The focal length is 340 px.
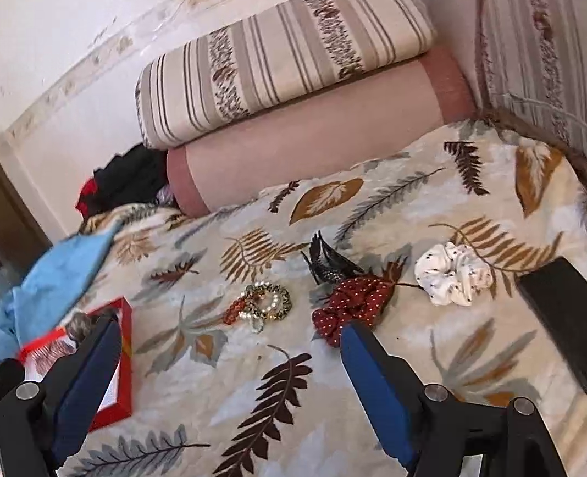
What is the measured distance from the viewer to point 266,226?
0.640 meters

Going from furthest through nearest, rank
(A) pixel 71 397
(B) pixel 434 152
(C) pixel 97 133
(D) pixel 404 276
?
(C) pixel 97 133
(B) pixel 434 152
(D) pixel 404 276
(A) pixel 71 397

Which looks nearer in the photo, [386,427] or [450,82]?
[386,427]

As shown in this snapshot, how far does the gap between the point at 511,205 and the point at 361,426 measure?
36.1 centimetres

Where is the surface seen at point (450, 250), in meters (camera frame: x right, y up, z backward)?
(0.180, -0.014, -0.355)

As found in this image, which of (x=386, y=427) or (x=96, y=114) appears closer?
(x=386, y=427)

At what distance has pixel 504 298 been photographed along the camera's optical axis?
0.306m

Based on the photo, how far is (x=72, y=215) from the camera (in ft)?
4.230

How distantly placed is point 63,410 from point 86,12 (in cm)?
129.4

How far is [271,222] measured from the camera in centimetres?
64.0

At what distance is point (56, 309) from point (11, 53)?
114.4 cm

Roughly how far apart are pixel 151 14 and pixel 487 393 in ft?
3.938

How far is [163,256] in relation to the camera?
693 millimetres

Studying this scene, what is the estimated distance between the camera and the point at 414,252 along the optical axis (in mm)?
426

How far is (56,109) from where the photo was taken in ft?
3.313

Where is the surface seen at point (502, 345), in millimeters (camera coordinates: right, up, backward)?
(202, -99, -263)

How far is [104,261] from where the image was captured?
768 millimetres

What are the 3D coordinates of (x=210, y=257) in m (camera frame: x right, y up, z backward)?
(-0.154, -0.036, -0.615)

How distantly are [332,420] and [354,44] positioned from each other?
675mm

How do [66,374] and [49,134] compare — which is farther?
[49,134]

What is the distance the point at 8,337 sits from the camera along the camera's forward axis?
0.513 meters

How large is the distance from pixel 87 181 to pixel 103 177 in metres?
0.154

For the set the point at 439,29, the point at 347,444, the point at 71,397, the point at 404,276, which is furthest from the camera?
the point at 439,29
